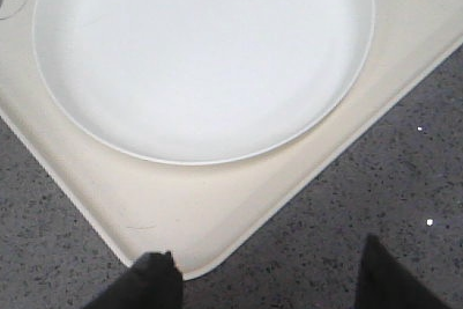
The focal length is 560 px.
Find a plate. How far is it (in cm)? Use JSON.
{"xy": [200, 36], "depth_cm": 32.2}
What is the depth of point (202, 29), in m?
0.323
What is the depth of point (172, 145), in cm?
29.4
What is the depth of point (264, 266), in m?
0.272
